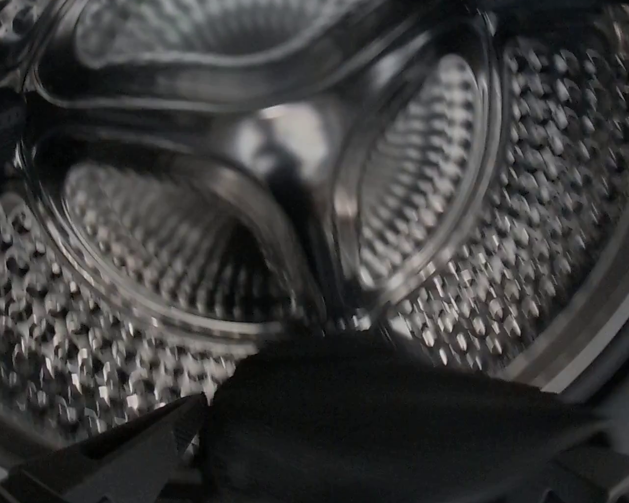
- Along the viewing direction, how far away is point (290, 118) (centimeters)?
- 18.0 centimeters
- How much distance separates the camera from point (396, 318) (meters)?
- 0.316 meters
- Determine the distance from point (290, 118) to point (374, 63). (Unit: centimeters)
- 8.7 centimeters
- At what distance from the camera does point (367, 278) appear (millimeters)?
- 300 millimeters
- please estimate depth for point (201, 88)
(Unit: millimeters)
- 156 millimeters
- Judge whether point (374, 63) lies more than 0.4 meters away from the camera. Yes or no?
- No
